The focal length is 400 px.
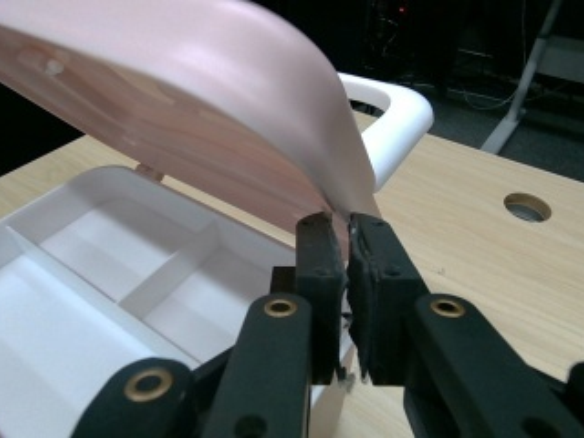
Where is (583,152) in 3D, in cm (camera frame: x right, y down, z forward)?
(116.0, -26.6, 153.3)

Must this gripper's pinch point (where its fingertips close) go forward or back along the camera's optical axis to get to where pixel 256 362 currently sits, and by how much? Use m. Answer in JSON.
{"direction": "back", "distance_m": 0.054}

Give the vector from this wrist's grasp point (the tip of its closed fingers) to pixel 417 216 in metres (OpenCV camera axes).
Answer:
(0.123, -0.009, 0.312)

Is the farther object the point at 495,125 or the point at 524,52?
the point at 524,52

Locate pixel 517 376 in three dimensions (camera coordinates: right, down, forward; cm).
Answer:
(3.1, 2.2, 5.3)

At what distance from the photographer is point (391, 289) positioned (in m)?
0.075

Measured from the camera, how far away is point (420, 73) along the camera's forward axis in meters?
1.970

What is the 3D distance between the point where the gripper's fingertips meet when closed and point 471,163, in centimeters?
44.2

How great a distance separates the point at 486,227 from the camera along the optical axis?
40.9 centimetres

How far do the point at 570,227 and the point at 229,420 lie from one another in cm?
46.7

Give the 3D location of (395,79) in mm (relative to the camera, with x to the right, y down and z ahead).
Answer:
(526, -711, 1997)

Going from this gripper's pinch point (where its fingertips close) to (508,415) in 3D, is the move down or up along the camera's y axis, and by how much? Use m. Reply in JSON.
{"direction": "down", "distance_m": 0.018}

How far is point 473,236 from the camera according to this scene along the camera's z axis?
0.401 m

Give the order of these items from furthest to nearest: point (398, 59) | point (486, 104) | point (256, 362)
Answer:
point (398, 59), point (486, 104), point (256, 362)

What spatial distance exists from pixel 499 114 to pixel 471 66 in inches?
16.43

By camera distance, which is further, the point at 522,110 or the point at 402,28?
the point at 402,28

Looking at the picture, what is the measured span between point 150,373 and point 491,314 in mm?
340

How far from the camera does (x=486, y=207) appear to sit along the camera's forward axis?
0.432 meters

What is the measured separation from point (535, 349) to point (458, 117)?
1.632 meters

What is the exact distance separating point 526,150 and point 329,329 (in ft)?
5.797

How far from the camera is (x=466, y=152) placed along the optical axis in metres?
0.510

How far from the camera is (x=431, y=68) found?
1.917 meters

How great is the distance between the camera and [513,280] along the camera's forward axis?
1.176 ft

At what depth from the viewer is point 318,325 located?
0.078 m

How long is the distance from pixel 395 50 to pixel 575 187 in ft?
5.777

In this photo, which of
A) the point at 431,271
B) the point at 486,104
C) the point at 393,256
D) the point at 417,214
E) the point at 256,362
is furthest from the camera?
the point at 486,104

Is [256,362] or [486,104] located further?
[486,104]
